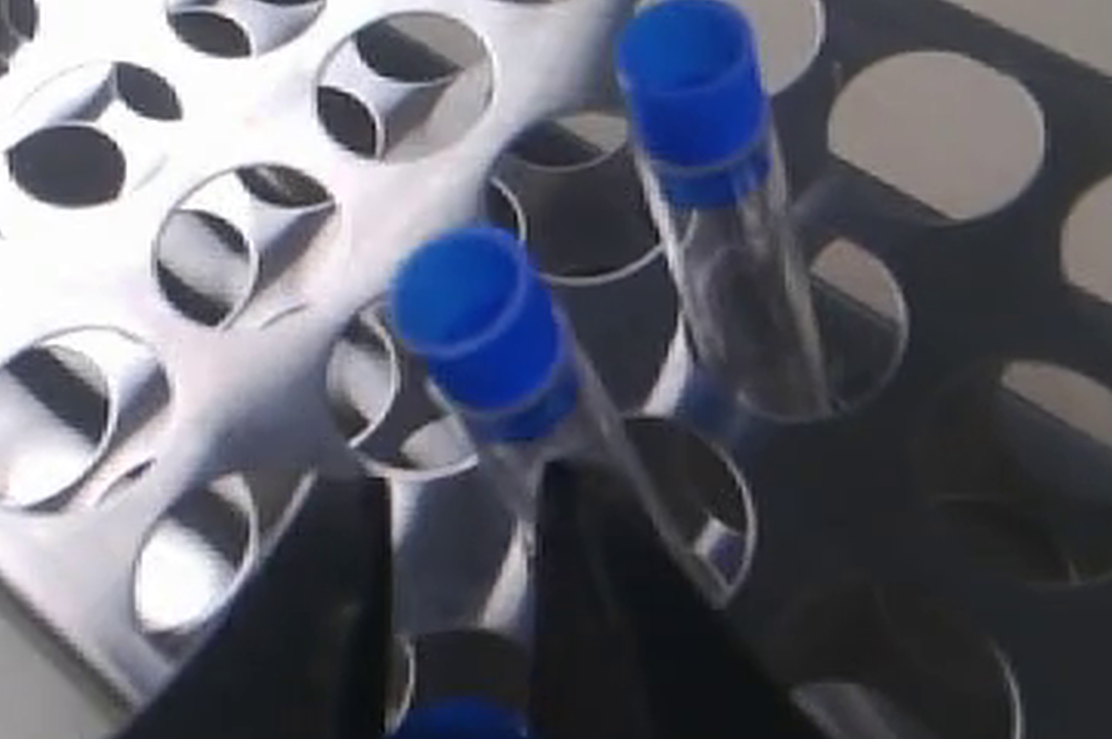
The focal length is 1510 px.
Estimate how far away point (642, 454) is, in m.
0.146
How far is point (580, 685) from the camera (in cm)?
9.3
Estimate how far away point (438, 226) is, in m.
0.163
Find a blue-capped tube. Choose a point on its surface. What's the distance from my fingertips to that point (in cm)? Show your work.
Where the fingertips would meet: pixel (467, 580), depth ≈ 12.0 cm
Blue-capped tube: pixel (685, 63), depth ≈ 12.5 cm
Ahead = object depth - fingertip depth = 12.5 - 12.0 = 0.5 cm
Right of the fingertips ≈ 1.8 cm
Down from the fingertips ≈ -4.1 cm
Distance = √(ahead² + right² + down²) = √(0.5² + 1.8² + (-4.1)²) = 4.5 cm
